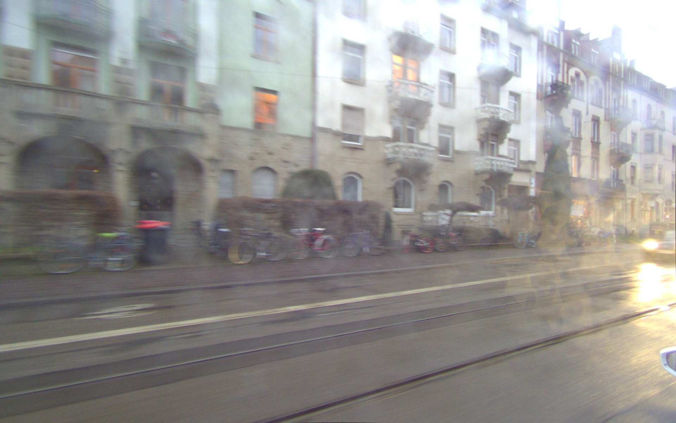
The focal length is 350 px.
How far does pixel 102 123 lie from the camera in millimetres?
11917

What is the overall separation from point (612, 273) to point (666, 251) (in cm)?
658

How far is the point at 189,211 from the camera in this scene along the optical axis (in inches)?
580

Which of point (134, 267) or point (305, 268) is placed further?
point (305, 268)

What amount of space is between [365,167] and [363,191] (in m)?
1.32

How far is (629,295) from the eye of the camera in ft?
23.0

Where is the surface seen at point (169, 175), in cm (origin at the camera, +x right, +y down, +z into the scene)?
(-783, -171, 1589)

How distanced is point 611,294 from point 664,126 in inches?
2002

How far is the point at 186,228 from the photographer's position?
1455 centimetres

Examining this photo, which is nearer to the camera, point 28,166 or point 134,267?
point 134,267

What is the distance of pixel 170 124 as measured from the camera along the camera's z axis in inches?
509

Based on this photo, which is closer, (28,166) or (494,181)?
(28,166)

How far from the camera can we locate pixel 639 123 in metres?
38.1

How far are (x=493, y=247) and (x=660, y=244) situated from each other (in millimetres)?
6120

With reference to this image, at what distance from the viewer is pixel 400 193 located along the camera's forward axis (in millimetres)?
22126

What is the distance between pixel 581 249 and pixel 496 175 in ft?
32.1

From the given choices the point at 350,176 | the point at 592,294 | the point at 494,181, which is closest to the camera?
the point at 592,294

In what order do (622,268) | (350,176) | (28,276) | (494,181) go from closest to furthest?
(28,276)
(622,268)
(350,176)
(494,181)

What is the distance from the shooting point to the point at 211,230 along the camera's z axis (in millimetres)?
12089

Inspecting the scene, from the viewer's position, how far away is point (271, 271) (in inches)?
431

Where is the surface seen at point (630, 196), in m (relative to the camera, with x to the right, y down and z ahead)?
(31.62, -1.79, 37.75)

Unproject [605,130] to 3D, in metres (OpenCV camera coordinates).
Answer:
(26.54, -7.98, 34.68)

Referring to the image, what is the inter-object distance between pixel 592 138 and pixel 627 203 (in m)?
10.1
